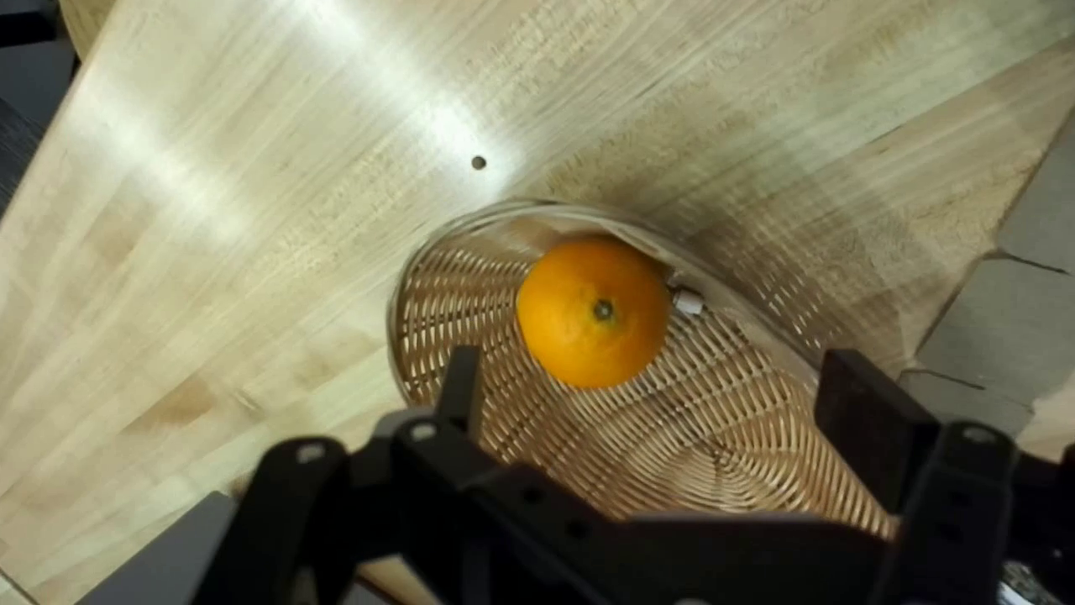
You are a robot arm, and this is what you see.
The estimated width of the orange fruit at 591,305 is 5.5 cm.
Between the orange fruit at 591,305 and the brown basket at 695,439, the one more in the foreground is the orange fruit.
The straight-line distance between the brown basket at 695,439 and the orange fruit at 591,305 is 10.3 cm.
